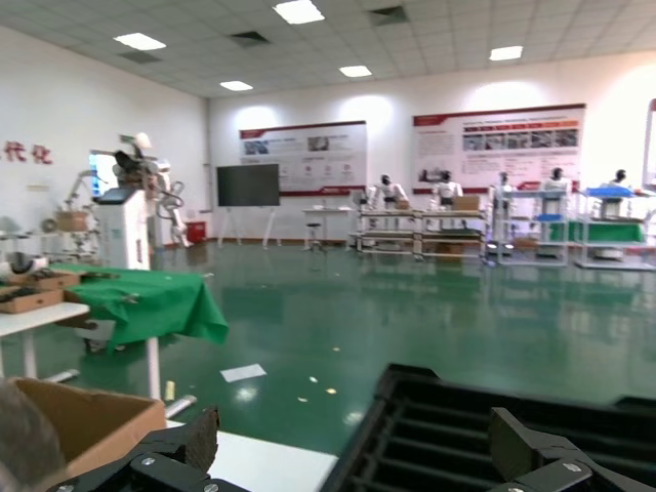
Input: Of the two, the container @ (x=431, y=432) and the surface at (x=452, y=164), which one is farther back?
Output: The surface at (x=452, y=164).
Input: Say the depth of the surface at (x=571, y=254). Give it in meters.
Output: 6.01 metres.
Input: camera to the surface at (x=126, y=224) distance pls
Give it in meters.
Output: 2.93 metres.
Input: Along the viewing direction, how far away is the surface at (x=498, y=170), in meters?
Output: 6.35 metres.
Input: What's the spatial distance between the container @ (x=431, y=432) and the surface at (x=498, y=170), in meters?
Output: 6.59 metres.
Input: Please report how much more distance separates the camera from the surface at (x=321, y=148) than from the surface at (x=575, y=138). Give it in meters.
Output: 1.40 metres.
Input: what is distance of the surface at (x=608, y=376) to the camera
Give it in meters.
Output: 2.55 metres.
